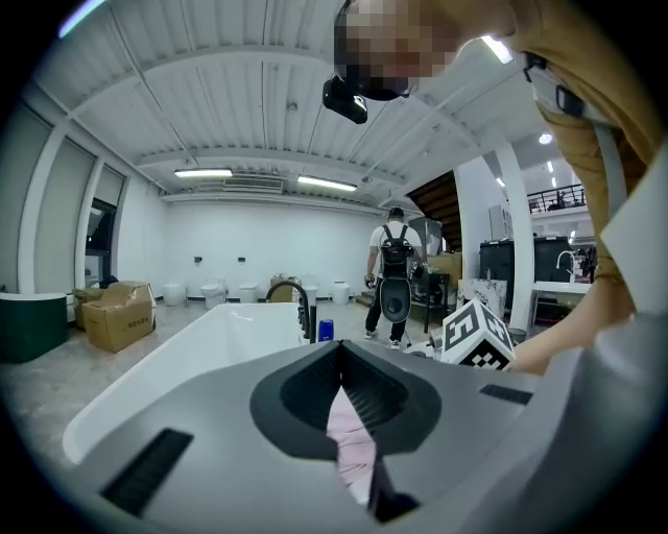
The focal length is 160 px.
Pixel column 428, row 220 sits 10 feet from the camera.
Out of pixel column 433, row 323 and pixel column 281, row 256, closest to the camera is pixel column 433, row 323.
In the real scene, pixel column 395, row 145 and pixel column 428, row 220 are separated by 6 feet, point to point.
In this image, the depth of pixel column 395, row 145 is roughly 6 feet.
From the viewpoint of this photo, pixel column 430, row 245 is 10 feet away.
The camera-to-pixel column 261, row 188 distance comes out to 10 feet.
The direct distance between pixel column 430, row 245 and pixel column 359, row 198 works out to 8 feet.
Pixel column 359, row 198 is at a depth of 14 feet.
